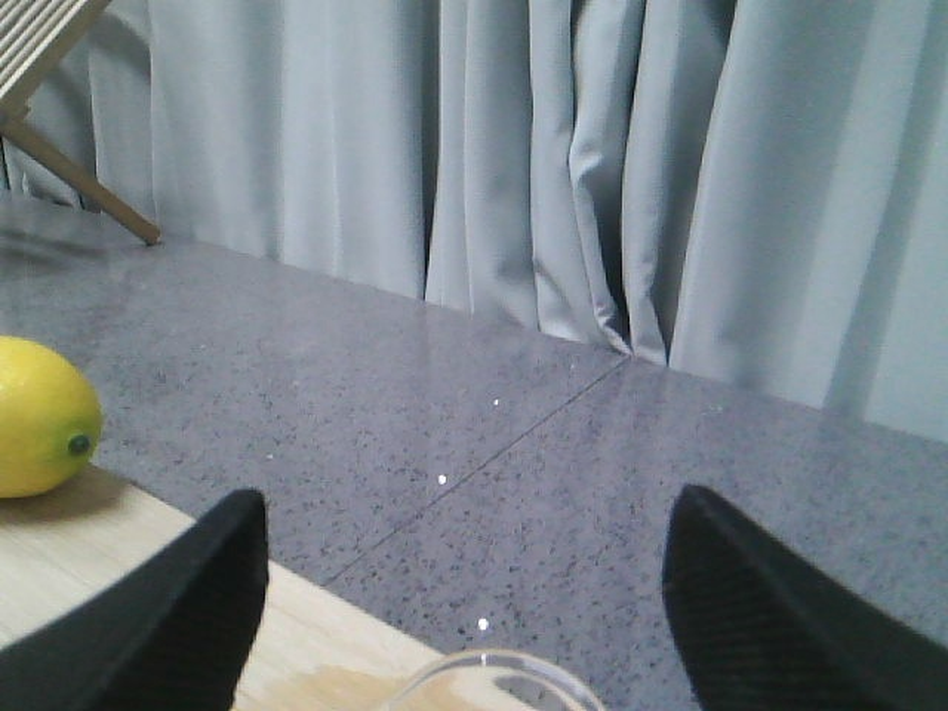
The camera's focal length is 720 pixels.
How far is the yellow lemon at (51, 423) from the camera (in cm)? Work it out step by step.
Real size ≈ 5.7 cm
Opposite edges: (51, 348), (51, 489)
Apparent size = 489 − 348 = 141 px
Depth = focal length × real size ÷ apparent size = 720 × 5.7 ÷ 141 = 29.1 cm
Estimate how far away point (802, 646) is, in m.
0.077
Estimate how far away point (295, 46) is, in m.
0.702
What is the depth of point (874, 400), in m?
0.492
